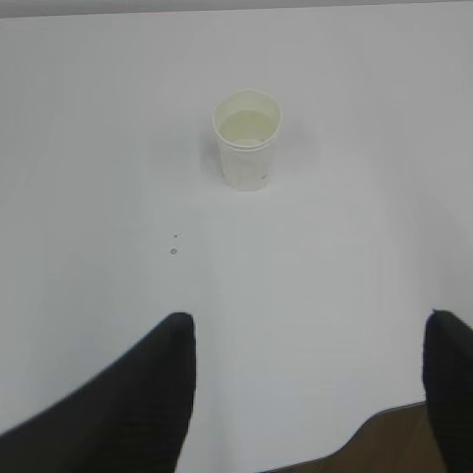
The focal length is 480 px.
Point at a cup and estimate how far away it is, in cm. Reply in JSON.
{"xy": [246, 120], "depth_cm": 51.9}
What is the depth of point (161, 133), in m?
0.567
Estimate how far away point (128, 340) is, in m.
0.433
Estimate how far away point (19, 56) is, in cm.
61.3
